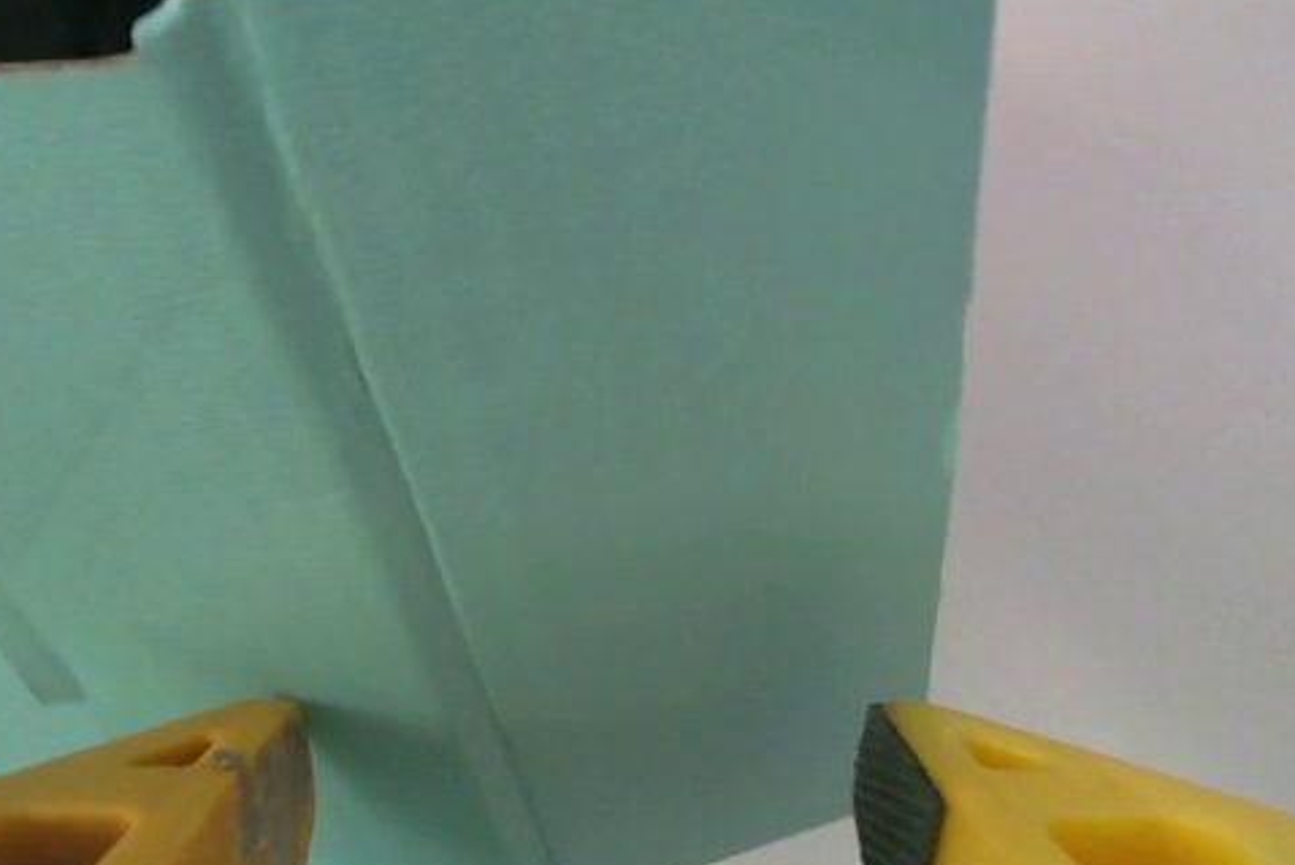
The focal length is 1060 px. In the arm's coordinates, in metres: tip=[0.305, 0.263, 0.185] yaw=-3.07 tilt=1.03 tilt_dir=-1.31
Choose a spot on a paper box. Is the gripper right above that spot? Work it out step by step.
Paper box: at (627, 258)
Spot straight below the gripper: (644, 797)
Gap right in the image ≈ 0.016 m
Gap up in the image ≈ 0.025 m
Image right, in the arm's axes = (cos(yaw), sin(yaw)) = (cos(-3.07), sin(-3.07)) = (-0.997, -0.072)
Image up, in the arm's axes = (-sin(yaw), cos(yaw)) = (0.072, -0.997)
Move = gap right × image right + gap up × image up = 0.016 × (-0.997, -0.072) + 0.025 × (0.072, -0.997) = (-0.014, -0.026) m
Goal = tip + move = (0.305, 0.263) + (-0.014, -0.026) = (0.291, 0.237) m
Distance to move = √((-0.014)² + (-0.026)²) = 0.030 m
Lined up (within 0.02 m)? 0.030 ≥ 0.02, so no
